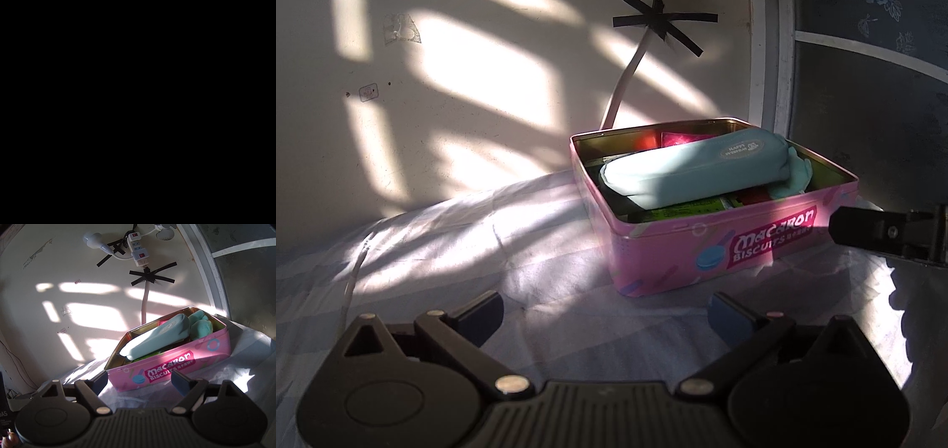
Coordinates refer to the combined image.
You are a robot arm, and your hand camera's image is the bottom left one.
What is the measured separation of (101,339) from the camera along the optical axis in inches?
23.89

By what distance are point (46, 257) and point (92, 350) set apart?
583mm

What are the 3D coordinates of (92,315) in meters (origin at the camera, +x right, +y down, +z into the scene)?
(-0.226, -0.125, 0.560)

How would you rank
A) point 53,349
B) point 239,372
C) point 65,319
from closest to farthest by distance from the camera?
point 239,372, point 65,319, point 53,349

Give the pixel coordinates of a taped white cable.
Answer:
(144, 301)

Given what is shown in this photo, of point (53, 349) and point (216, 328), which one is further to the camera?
point (53, 349)

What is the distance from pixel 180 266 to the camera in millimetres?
502

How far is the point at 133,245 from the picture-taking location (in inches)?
16.52

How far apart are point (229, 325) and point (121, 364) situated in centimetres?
36.5

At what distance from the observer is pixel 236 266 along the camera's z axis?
312 millimetres

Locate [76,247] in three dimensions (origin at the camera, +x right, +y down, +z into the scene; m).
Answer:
(-0.305, -0.448, 0.428)

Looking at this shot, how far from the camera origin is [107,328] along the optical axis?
0.59 metres

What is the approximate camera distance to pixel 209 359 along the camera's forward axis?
239 millimetres

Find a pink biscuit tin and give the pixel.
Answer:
[172, 367]

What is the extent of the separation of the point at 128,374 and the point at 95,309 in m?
0.40

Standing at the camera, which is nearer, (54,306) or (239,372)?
(239,372)

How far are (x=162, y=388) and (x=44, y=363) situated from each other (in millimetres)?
762

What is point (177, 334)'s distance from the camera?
28.3 cm

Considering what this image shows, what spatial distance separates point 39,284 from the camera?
464mm
